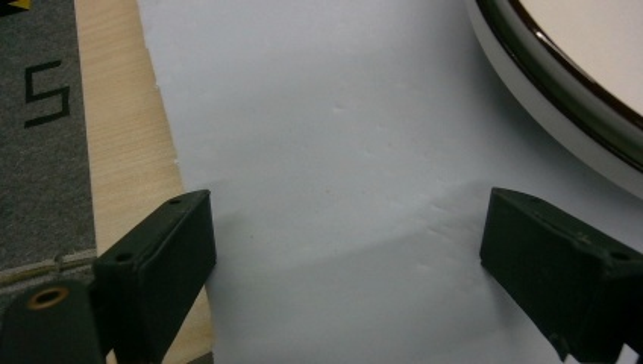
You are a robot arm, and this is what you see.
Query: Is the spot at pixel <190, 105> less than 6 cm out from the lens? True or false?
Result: false
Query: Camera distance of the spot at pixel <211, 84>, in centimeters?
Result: 12.1 cm
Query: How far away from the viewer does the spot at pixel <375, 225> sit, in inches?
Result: 4.0 in
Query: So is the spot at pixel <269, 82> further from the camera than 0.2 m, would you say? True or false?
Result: false
